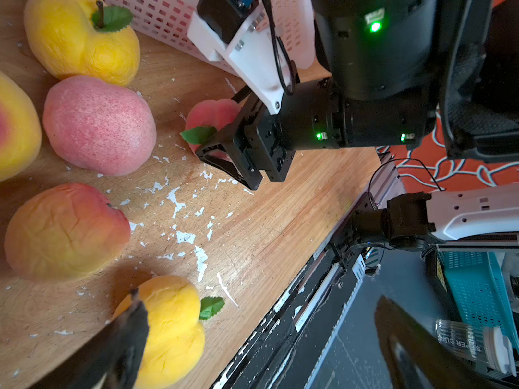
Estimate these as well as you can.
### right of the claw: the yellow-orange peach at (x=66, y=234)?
nope

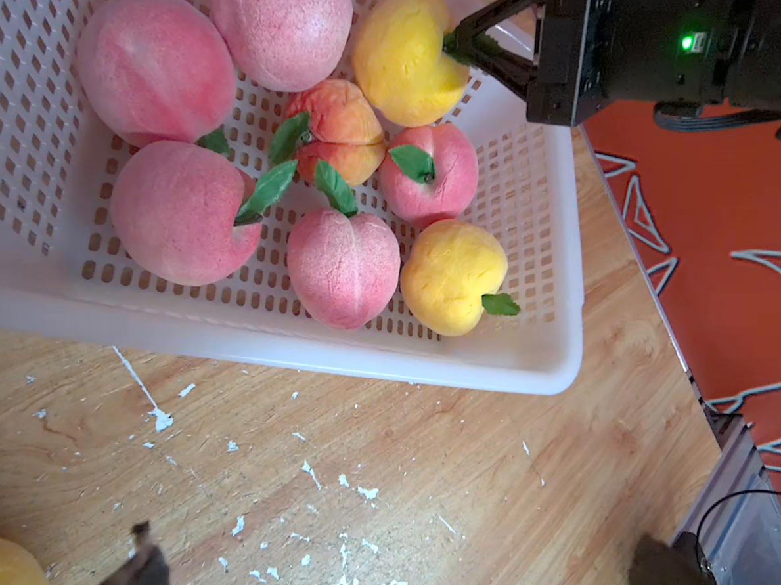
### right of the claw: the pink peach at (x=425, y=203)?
yep

